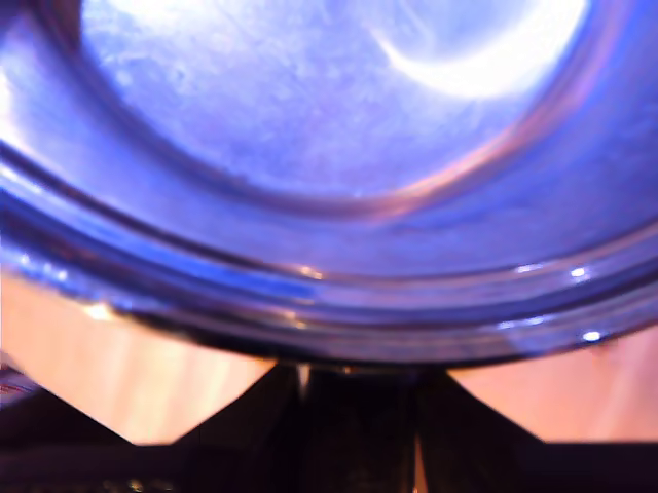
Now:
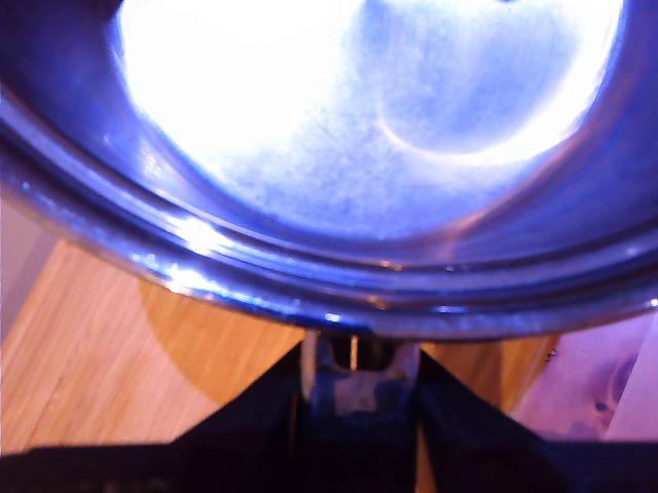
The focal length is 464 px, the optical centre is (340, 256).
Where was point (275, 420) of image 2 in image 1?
on the gripper
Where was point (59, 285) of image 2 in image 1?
out of view
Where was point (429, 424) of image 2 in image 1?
on the gripper
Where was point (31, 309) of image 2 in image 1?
out of view
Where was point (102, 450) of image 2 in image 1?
on the gripper
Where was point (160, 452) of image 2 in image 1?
on the gripper
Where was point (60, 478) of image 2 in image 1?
on the gripper
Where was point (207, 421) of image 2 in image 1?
on the gripper
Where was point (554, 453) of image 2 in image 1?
on the gripper
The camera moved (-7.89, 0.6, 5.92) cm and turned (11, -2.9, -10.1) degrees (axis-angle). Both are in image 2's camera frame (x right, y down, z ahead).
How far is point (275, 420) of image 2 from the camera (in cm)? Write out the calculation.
Same point in image 1: it moves with the camera, so can't triangulate
Estimated depth ≈ 9.1 cm
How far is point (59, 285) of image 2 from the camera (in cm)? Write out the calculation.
Same point in image 1: out of view, so can't triangulate
Estimated depth ≈ 25.5 cm
